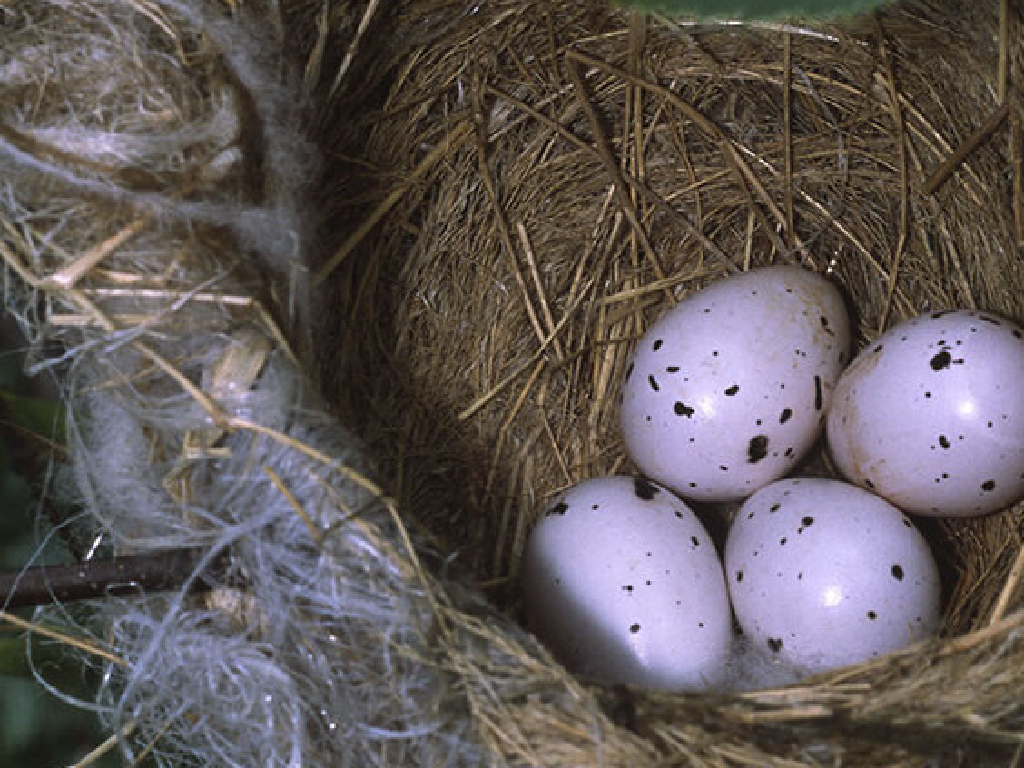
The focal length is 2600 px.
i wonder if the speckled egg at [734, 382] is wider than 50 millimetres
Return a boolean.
false
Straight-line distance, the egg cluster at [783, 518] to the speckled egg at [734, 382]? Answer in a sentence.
They're about 16 millimetres apart.
